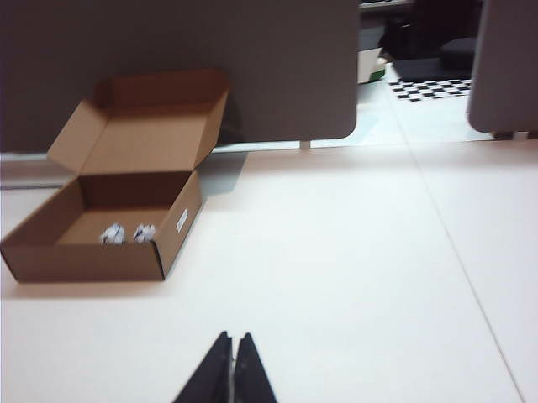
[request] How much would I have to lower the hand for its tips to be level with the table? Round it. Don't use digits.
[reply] twenty-four centimetres
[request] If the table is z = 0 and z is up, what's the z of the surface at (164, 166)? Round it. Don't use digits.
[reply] six centimetres
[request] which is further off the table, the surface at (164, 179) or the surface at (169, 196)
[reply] the surface at (164, 179)
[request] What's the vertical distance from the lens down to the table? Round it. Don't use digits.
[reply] thirty-two centimetres
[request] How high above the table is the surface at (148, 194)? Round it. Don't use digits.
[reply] two centimetres
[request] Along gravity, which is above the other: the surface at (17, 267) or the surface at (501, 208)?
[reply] the surface at (17, 267)
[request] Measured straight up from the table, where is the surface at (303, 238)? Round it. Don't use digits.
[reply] zero centimetres
